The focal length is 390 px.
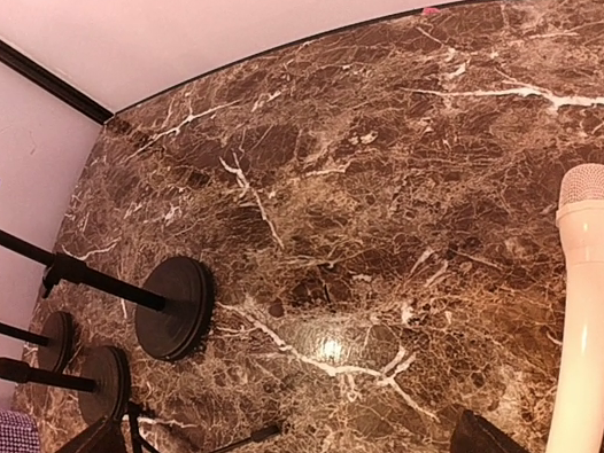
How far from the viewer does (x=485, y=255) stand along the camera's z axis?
25.2cm

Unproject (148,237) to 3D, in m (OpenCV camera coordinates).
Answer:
(-0.198, 0.014, 0.482)

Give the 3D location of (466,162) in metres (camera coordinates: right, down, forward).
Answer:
(0.128, -0.051, 0.287)

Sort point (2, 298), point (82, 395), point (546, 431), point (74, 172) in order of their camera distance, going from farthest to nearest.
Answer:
point (74, 172) → point (2, 298) → point (82, 395) → point (546, 431)

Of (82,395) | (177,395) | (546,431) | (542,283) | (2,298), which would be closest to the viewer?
(546,431)

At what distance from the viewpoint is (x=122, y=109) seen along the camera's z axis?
2.578ft

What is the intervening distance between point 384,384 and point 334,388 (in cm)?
3.9

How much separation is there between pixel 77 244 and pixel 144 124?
242 mm

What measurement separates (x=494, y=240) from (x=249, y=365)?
0.724ft

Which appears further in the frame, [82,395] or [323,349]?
[82,395]

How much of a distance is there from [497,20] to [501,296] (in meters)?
0.271

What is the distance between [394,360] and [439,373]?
0.034 metres

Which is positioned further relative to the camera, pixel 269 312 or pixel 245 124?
pixel 245 124

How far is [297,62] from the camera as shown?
0.457 m

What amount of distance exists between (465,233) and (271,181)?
0.202 metres

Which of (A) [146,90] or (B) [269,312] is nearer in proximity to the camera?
(B) [269,312]

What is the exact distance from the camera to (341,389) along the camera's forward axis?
0.881ft

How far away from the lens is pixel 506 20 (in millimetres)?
314

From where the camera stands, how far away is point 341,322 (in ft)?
0.958

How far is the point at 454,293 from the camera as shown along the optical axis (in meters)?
0.254

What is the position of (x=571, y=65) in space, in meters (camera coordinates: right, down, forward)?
(0.228, -0.138, 0.261)

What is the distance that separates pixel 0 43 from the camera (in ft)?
1.910

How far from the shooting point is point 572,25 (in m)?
0.272
